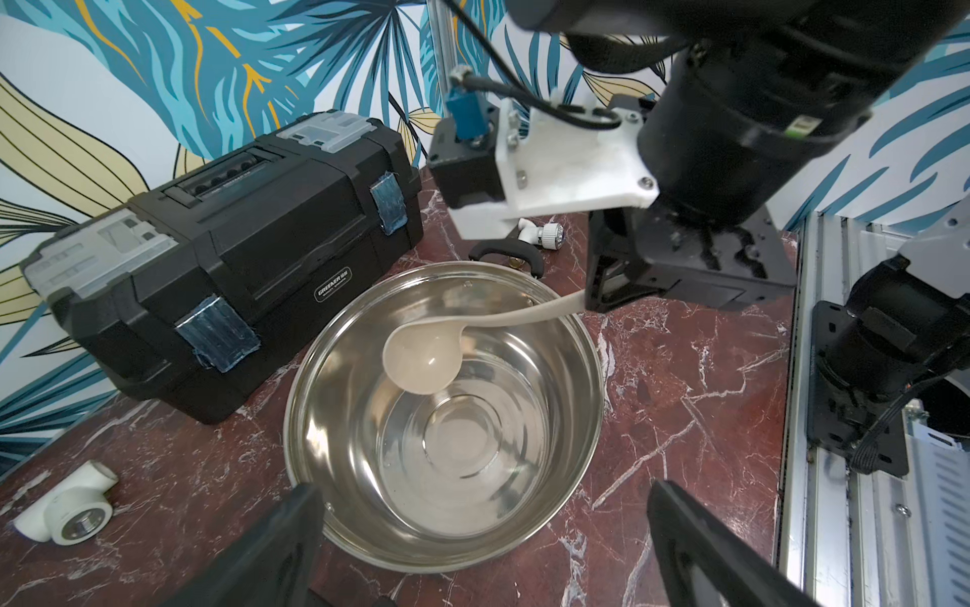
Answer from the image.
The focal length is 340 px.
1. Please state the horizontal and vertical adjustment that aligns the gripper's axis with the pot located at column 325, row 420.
14.3 centimeters to the left, 13.9 centimeters down.
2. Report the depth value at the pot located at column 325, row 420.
30.6 centimeters.
